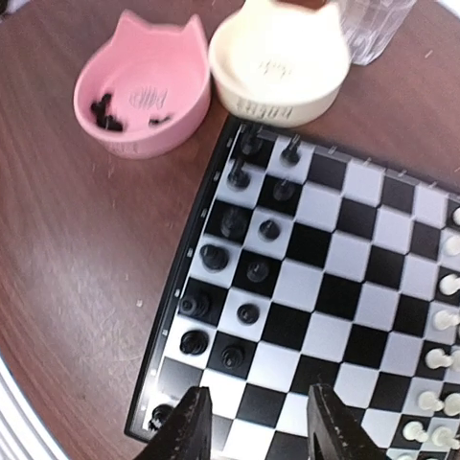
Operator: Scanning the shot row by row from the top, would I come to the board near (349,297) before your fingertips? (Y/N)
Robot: Y.
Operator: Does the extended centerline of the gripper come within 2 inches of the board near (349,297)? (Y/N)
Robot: N.
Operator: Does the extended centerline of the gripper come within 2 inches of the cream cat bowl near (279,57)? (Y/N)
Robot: N.
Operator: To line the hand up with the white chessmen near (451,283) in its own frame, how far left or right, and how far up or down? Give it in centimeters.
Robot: Move 15.8 centimeters to the right and 4.6 centimeters down.
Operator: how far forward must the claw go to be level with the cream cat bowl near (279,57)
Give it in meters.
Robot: 0.273 meters forward.
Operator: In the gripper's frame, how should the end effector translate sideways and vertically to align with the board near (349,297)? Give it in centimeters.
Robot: To line the gripper up with the board near (349,297) in its own frame, it should move 6.9 centimeters to the right and 5.5 centimeters down.
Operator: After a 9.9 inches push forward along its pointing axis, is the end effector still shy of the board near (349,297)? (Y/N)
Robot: N.
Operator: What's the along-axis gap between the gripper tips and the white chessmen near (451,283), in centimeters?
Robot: The white chessmen near (451,283): 13.0 centimeters.
